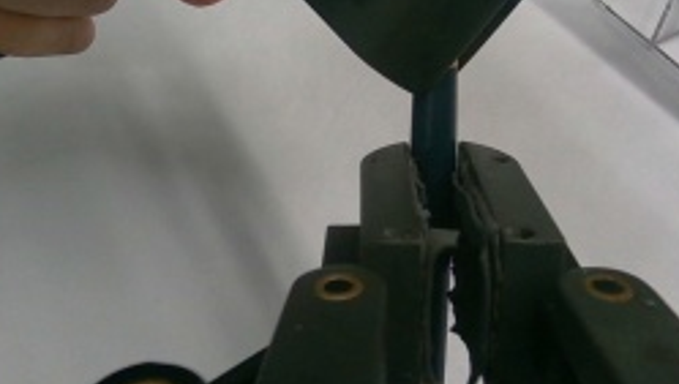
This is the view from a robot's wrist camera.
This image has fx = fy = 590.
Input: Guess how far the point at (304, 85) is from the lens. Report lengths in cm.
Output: 26.6 centimeters
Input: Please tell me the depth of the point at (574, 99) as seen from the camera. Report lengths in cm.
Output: 25.0 centimeters
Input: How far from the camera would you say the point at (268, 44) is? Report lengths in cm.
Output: 28.2 centimeters
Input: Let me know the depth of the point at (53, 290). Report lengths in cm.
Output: 22.0 centimeters
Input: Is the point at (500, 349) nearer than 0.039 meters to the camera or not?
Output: nope
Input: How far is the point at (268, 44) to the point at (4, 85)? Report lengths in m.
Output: 0.122 meters
